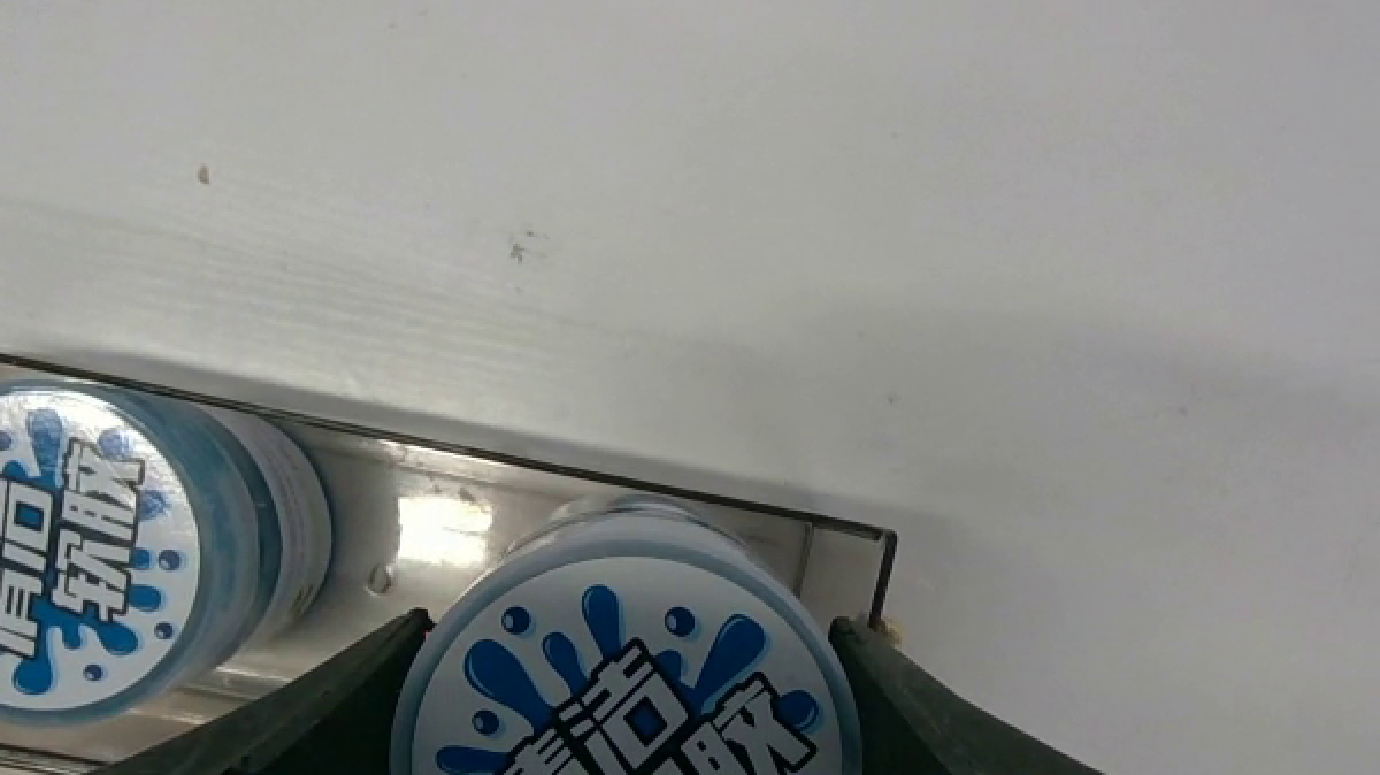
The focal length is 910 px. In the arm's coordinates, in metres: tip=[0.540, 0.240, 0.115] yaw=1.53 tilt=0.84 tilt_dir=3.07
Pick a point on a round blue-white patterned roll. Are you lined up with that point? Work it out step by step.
Round blue-white patterned roll: at (626, 771)
Where the gripper would land if lowered straight down: (629, 640)
Gap right in the image ≈ 0.001 m
Gap up in the image ≈ -0.013 m
Image right, in the arm's axes = (cos(yaw), sin(yaw)) = (cos(1.53), sin(1.53)) = (0.041, 0.999)
Image up, in the arm's axes = (-sin(yaw), cos(yaw)) = (-0.999, 0.041)
Move = gap right * image right + gap up * image up = 0.001 * (0.041, 0.999) + (-0.013) * (-0.999, 0.041) = (0.013, 0.000) m
Goal = tip + move = (0.540, 0.240) + (0.013, 0.000) = (0.553, 0.240) m
Distance to move = sqrt(0.013^2 + 0.000^2) = 0.013 m
Lined up (within 0.02 m)? 0.013 < 0.02, so yes
